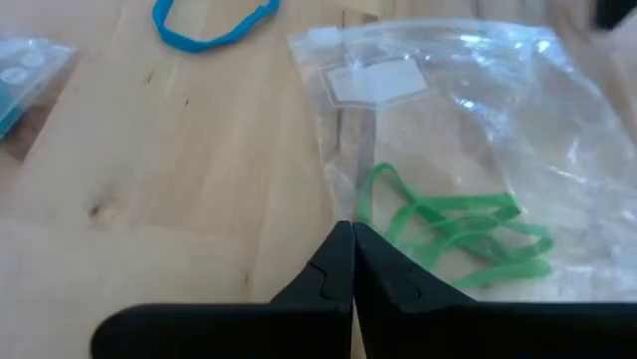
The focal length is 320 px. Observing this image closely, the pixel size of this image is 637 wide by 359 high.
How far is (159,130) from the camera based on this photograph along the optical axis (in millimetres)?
128

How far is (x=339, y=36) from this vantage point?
0.559 ft

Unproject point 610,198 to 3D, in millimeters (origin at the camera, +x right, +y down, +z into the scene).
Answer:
(151, 9, 166)

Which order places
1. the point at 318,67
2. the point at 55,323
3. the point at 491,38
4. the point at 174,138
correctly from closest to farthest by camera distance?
the point at 55,323 → the point at 174,138 → the point at 318,67 → the point at 491,38

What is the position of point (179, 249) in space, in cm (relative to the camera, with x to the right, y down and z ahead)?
(-5.0, 2.4, 11.3)

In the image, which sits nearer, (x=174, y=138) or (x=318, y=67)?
(x=174, y=138)

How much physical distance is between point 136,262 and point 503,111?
18.6 centimetres

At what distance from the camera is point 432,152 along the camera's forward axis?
153mm

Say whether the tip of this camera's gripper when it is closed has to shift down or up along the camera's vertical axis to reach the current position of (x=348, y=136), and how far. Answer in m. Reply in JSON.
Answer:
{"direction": "up", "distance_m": 0.040}

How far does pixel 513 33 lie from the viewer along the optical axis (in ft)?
0.668

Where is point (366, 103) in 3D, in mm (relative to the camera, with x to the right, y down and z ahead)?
(22, -38, 156)

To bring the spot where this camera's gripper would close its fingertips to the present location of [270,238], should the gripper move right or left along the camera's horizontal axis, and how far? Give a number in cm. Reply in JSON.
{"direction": "left", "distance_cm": 2.9}

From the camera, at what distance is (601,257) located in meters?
0.151

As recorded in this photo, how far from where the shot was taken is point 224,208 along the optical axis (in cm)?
12.2

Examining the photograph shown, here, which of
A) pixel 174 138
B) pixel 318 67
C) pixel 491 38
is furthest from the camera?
pixel 491 38

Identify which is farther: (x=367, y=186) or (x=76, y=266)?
(x=367, y=186)

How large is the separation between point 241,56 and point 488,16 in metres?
0.162

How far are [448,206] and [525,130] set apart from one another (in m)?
0.073

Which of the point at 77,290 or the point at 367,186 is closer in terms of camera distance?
the point at 77,290

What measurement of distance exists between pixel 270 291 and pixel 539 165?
14.8cm

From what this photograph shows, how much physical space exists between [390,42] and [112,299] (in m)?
0.172

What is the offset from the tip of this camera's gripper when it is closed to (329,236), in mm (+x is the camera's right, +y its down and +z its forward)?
(-8, -4, -19)

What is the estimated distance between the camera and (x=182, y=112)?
0.133 m

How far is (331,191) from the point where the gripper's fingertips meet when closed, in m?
0.029

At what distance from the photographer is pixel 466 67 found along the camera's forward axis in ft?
0.596

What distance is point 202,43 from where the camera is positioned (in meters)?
0.145

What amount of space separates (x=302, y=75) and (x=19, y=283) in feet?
0.428
